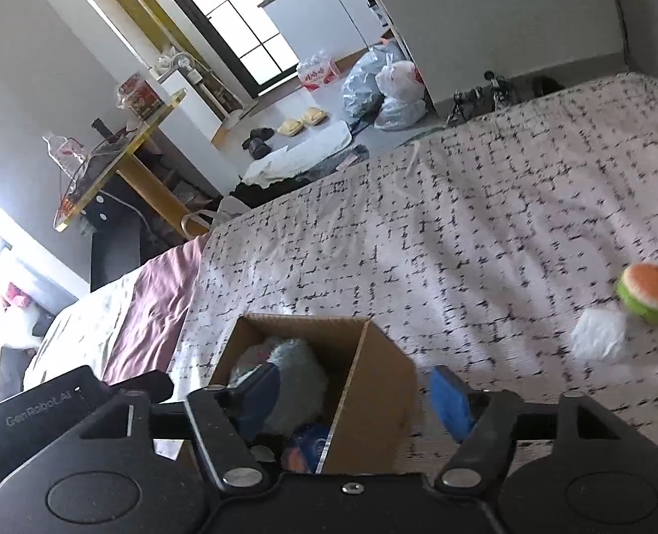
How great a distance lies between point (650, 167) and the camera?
0.896 feet

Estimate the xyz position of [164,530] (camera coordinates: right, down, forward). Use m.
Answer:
(-0.025, 0.037, 0.040)

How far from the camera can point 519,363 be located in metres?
0.260

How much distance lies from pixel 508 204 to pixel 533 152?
0.088 m

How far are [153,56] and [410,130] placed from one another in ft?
7.759

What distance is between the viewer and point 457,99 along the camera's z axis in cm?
116.1

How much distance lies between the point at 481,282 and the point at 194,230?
0.940 metres

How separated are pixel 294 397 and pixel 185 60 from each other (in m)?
3.022

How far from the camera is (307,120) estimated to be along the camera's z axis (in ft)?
6.322

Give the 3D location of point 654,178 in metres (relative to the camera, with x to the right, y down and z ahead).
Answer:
(0.332, -0.097, 0.265)

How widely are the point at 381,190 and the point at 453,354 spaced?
10.89 inches

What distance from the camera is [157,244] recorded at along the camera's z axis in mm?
1338

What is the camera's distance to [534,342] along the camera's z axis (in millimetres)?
265

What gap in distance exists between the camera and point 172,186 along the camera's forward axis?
1.495 m

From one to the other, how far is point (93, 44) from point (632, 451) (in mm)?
1880

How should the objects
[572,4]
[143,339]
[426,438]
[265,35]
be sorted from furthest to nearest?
[265,35] → [572,4] → [143,339] → [426,438]

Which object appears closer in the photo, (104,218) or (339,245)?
(339,245)

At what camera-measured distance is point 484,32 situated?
3.478 feet

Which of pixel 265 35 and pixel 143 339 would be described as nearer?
pixel 143 339

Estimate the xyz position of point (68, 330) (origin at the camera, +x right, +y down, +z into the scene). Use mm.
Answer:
(-832, 191, 961)

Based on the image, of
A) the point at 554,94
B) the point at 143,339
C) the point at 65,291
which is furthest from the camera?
the point at 65,291

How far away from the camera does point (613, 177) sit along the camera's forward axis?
0.301 meters

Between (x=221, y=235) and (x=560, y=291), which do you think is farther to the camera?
(x=221, y=235)
